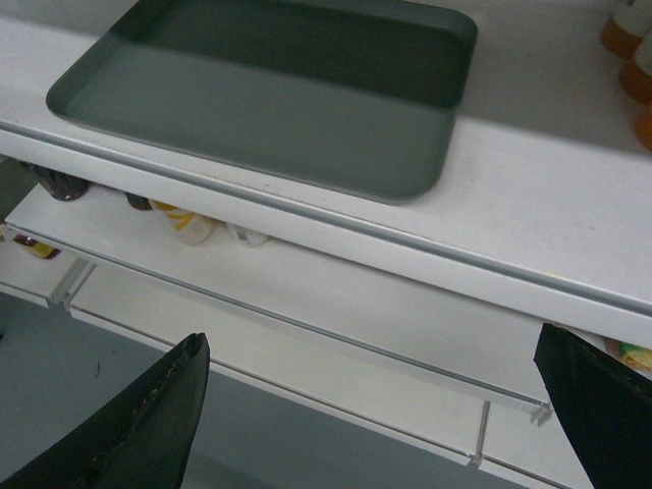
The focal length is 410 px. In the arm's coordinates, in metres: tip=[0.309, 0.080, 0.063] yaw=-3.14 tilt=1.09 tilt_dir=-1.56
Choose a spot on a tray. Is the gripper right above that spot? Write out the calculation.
Tray: at (276, 92)
Where the gripper would land: (356, 439)
Offset right in the image ≈ -0.072 m
Offset up in the image ≈ 0.297 m
Image right, in the arm's axes = (cos(yaw), sin(yaw)) = (cos(-3.14), sin(-3.14)) = (-1.000, -0.002)
Image up, in the arm's axes = (-sin(yaw), cos(yaw)) = (0.002, -1.000)
Move = offset right × image right + offset up × image up = -0.072 × (-1.000, -0.002) + 0.297 × (0.002, -1.000) = (0.073, -0.297) m
New position = tip + move = (0.309, 0.080) + (0.073, -0.297) = (0.382, -0.217) m
Distance to move = √(0.073² + (-0.297)²) = 0.306 m
Lined up (within 0.02 m)? 0.306 ≥ 0.02, so no
